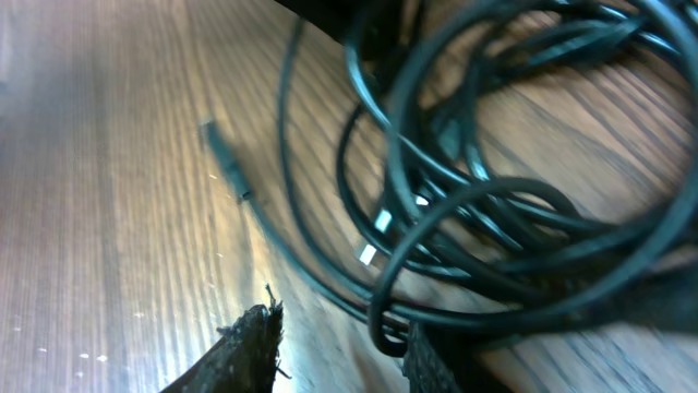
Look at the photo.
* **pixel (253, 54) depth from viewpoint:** 7.2 inches.
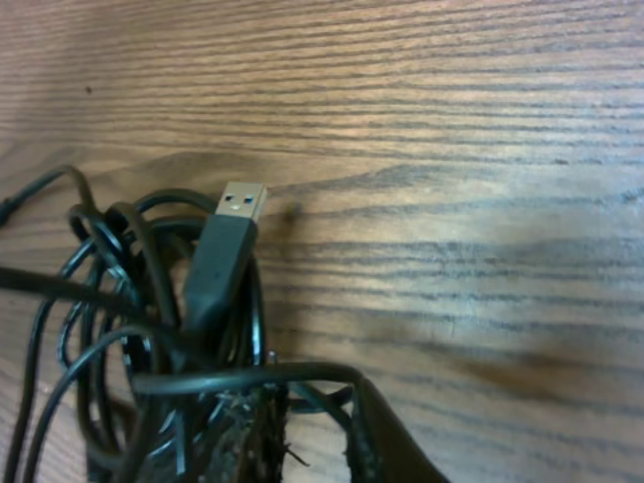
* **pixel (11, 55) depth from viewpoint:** 10.2 inches.
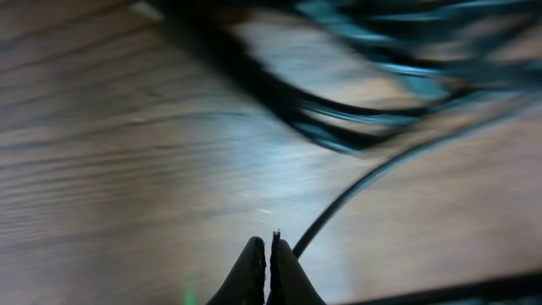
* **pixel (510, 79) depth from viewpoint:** 4.0 inches.
